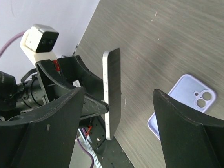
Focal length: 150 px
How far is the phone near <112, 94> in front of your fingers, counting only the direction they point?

~4.4 centimeters.

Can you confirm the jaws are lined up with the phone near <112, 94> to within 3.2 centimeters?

No.

